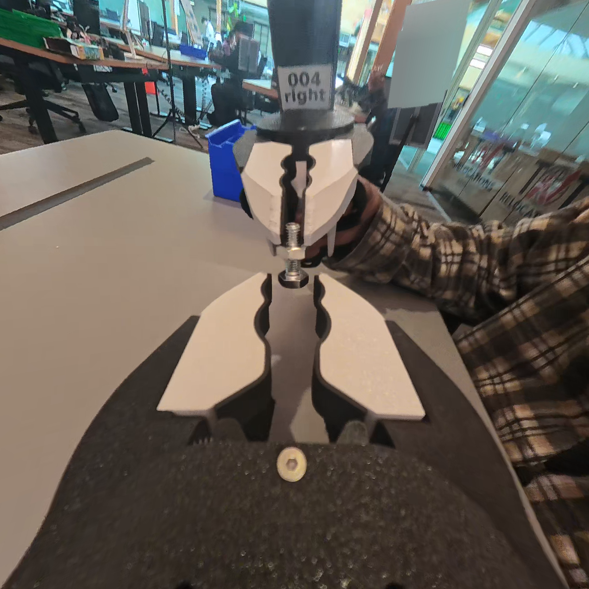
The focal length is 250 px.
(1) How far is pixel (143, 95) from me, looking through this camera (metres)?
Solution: 2.62 m
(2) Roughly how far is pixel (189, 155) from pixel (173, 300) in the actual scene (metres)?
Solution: 0.51 m
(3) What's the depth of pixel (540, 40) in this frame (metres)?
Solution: 2.48 m
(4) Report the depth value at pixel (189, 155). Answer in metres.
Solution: 0.62 m
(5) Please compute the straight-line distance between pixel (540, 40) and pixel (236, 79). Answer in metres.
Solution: 3.42 m
